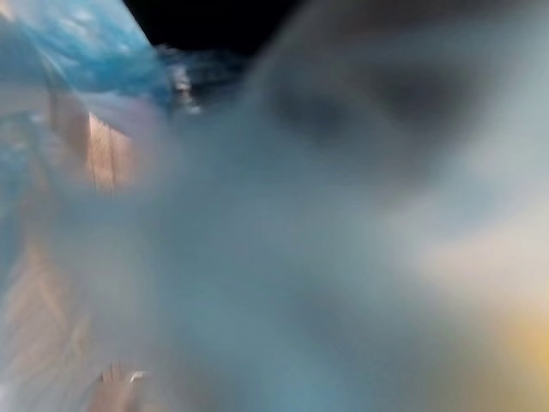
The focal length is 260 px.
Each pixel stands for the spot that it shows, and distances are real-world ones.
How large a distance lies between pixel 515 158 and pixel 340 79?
63 mm

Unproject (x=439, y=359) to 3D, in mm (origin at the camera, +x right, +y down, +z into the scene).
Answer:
(51, 47, 83)

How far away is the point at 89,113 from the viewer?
97 millimetres

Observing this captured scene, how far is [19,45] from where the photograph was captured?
0.288 feet

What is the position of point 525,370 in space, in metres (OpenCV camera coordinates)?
(0.078, 0.051, 0.083)

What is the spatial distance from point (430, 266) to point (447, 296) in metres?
0.011

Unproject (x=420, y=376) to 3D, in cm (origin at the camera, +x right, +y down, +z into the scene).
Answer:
(4.4, 5.2, 8.2)

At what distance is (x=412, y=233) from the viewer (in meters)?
0.088

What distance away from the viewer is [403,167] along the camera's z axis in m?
0.087

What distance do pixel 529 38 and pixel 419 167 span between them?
5.1 centimetres

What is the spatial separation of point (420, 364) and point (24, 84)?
0.544ft

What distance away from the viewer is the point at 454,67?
8.1 centimetres

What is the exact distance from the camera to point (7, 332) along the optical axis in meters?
0.089

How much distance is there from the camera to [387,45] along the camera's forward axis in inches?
3.08

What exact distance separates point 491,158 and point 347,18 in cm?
6.4

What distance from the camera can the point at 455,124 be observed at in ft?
0.280

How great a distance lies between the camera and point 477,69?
0.267 ft
